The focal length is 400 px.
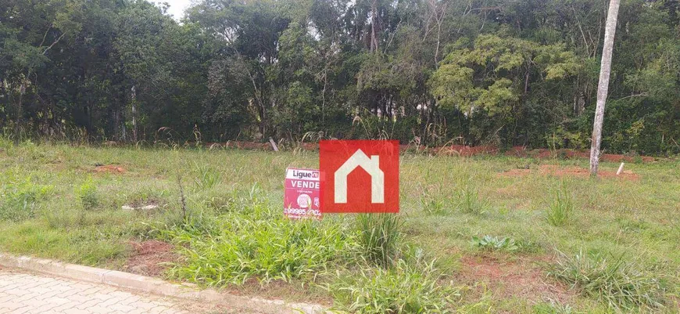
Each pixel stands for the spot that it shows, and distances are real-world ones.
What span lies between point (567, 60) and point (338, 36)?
9433 millimetres

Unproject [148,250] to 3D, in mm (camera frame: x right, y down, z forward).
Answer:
(-1975, 957, 4121)

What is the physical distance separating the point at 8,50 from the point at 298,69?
421 inches

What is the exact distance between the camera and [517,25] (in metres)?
17.5

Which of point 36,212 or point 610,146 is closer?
point 36,212

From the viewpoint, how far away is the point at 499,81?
14.8 meters

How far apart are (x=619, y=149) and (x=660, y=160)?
1875mm

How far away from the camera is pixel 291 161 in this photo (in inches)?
263

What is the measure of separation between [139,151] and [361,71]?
29.9 ft

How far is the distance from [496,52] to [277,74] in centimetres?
1000

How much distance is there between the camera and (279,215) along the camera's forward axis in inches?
178

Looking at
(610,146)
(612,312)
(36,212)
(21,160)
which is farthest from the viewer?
(610,146)

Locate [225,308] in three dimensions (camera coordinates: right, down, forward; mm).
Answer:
(-883, 1170, 3088)

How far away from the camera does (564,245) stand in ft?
13.1

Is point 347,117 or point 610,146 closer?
point 610,146

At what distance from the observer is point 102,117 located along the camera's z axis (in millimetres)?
20688

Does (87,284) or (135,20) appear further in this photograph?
(135,20)

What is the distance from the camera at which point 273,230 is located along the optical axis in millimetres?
3949

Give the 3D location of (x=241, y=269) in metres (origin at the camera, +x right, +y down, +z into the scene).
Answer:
(-0.84, 0.96, 3.41)

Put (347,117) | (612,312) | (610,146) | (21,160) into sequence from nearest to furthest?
(612,312), (21,160), (610,146), (347,117)

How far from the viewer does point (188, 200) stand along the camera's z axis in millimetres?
5031

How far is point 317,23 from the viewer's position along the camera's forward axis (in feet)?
59.9

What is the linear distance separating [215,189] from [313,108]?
13.2 meters
